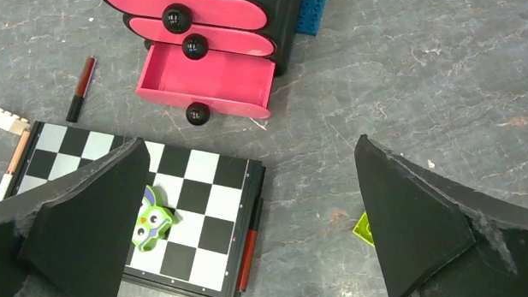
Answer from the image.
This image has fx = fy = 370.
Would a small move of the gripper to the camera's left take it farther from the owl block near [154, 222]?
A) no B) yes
A
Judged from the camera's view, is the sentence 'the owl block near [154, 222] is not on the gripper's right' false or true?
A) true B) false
A
